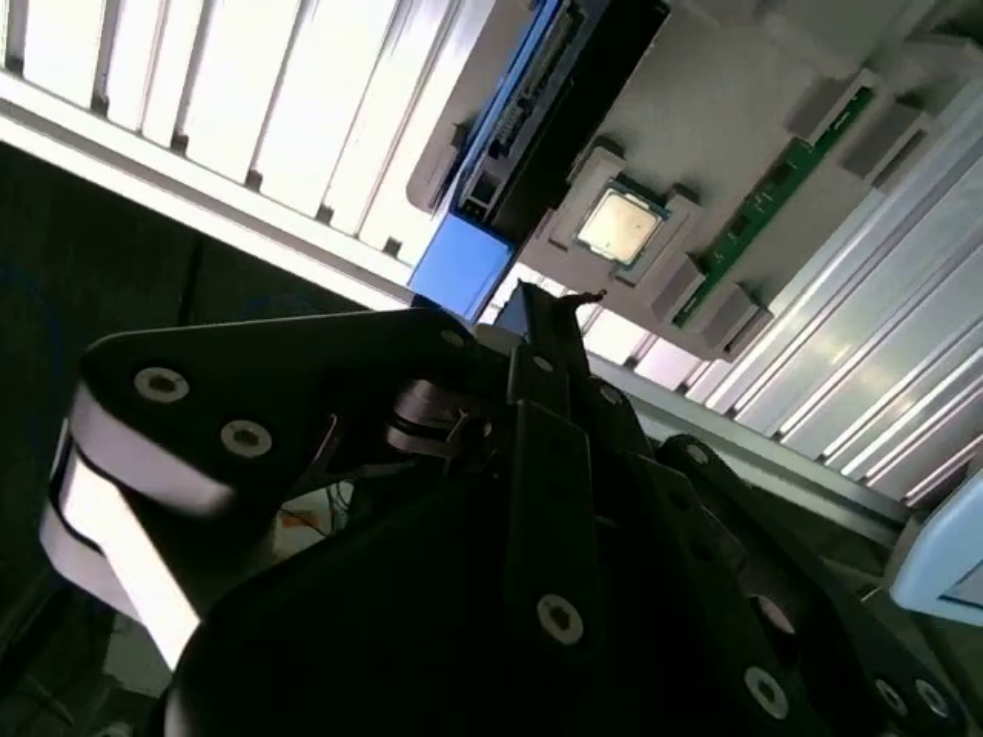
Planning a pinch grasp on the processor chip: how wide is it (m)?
0.032 m
